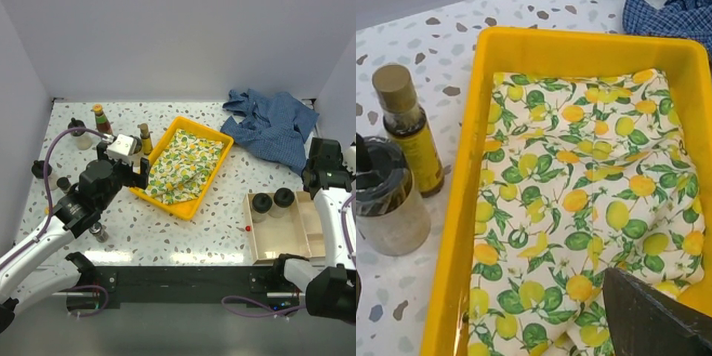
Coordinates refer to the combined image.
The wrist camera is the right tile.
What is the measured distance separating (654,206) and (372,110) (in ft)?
1.09

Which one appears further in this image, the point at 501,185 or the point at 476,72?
the point at 476,72

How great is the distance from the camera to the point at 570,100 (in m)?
0.47

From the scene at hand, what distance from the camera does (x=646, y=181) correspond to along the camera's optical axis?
37.5 centimetres

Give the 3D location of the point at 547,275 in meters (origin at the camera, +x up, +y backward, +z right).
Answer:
(-0.083, -0.355, 0.012)

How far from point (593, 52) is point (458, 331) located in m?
0.33

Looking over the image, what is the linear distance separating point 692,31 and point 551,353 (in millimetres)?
395

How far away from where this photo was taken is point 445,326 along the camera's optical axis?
320 millimetres

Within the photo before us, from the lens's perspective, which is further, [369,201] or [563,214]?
[563,214]

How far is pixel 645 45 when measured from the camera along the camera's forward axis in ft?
1.58

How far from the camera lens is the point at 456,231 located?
34.6 cm

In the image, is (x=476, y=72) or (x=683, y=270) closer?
(x=683, y=270)

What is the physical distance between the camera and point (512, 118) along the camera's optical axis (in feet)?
1.55

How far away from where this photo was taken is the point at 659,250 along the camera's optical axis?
0.39 meters

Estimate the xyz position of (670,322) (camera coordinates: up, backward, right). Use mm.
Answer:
(-32, -94, 30)

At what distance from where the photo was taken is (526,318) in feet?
1.09

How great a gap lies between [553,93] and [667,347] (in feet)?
1.32
